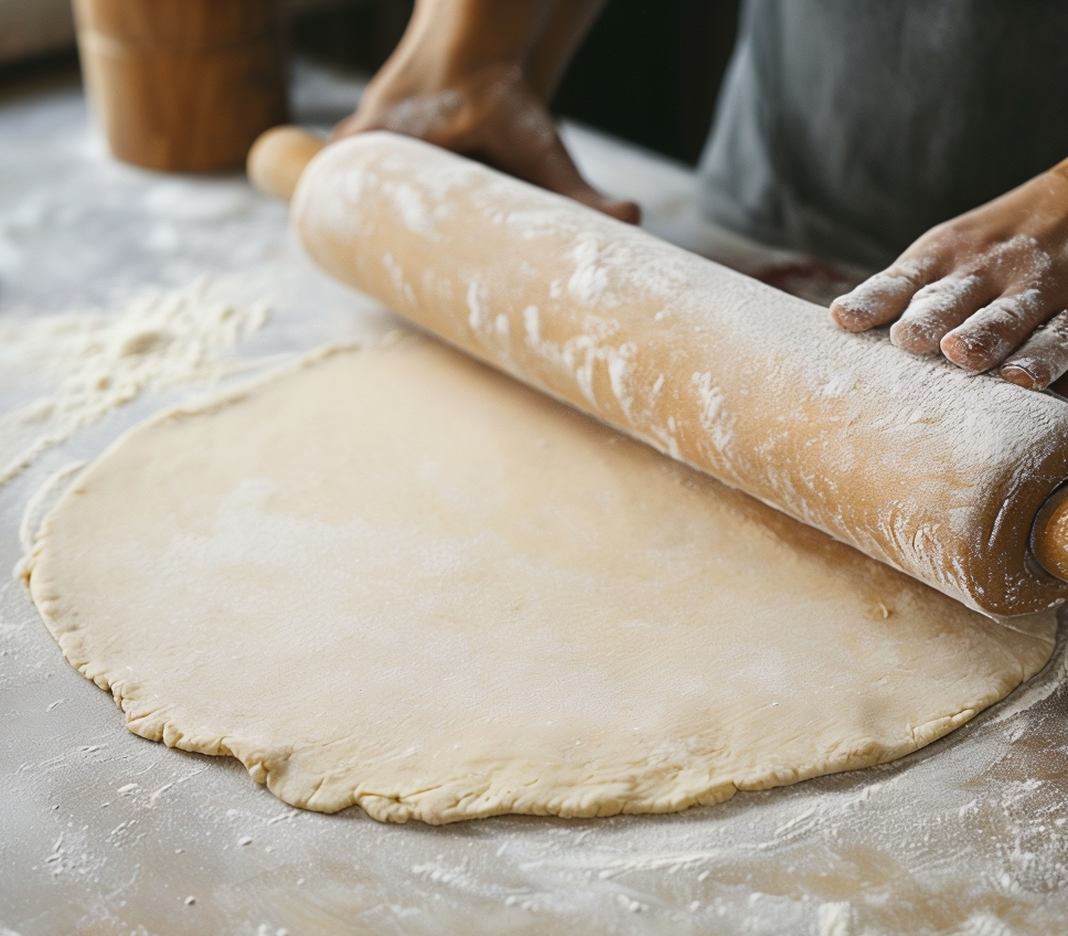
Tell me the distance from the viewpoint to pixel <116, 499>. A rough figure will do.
0.62 metres from the camera.

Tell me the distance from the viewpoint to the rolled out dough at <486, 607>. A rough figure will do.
0.57 metres from the camera.

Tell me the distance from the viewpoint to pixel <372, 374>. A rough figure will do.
0.70 metres from the camera.

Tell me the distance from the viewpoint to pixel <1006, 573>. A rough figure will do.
0.53 metres from the camera.

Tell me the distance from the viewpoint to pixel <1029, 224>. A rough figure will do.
0.60 metres from the camera.

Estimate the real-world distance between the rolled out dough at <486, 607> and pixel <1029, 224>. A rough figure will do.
About 0.23 metres.

